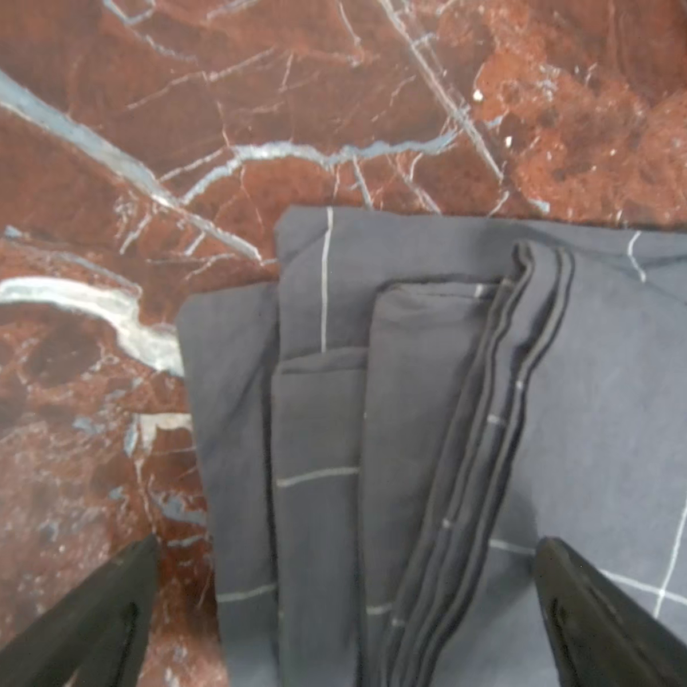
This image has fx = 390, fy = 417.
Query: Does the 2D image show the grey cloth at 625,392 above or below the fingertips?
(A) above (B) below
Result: A
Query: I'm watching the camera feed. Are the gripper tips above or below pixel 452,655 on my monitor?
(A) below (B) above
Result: B
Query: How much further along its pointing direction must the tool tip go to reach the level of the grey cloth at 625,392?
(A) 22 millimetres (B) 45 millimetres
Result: A
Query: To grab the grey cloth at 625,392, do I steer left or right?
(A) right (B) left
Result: A
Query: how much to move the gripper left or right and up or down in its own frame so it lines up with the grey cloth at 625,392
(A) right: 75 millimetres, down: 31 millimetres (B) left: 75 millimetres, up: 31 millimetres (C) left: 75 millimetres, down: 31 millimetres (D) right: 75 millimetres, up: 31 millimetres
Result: D
